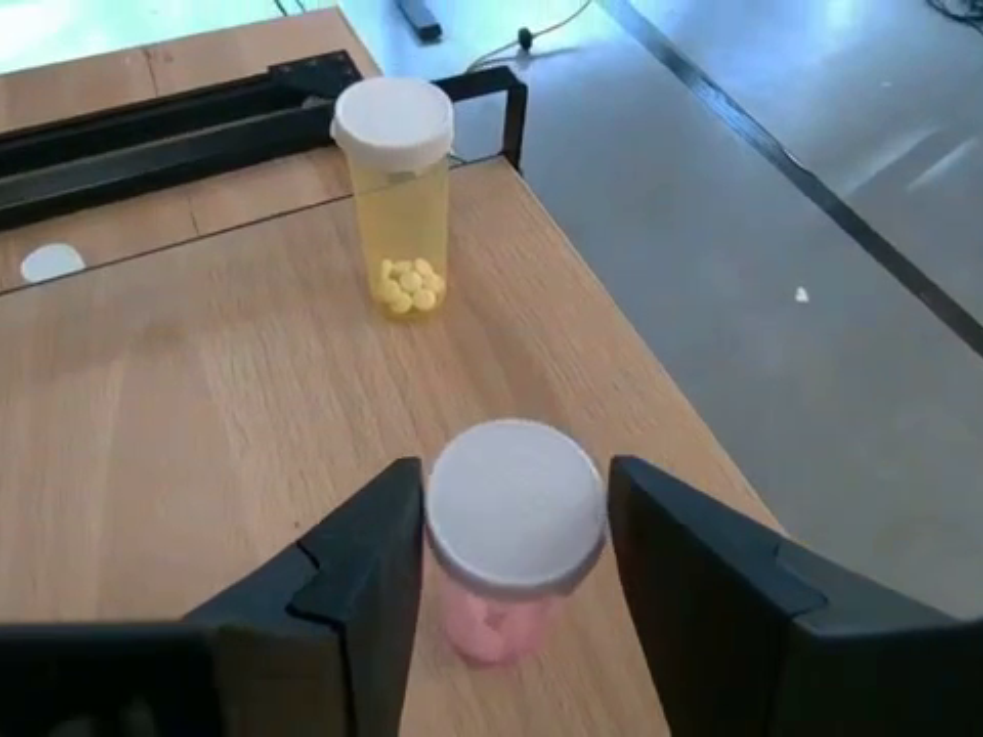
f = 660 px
**Question:** Sorting items by how far they are from the camera, farthest first, does the pink bottle at <508, 543> come after the yellow bottle at <396, 195>?
**Answer:** yes

**Question:** Cropping slivers off the image's upper edge, which object is lost sooner, the yellow bottle at <396, 195> or the pink bottle at <508, 543>?
**Answer:** the yellow bottle

**Question:** If the items were numbered upward starting from the bottom of the picture, which of the pink bottle at <508, 543> or the yellow bottle at <396, 195> gets the smaller number?
**Answer:** the pink bottle

